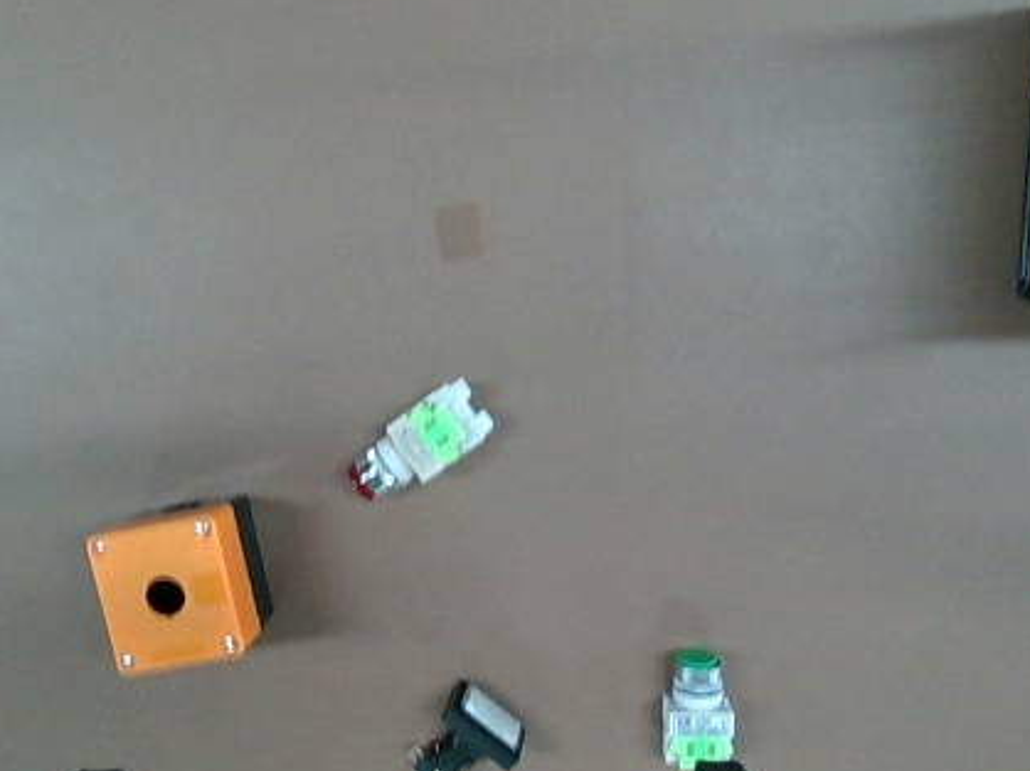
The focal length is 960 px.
The camera depth at the orange box seen at (178, 572) is 499 mm.
To fit around the orange box seen at (178, 572), the fingers should spread 87 mm.
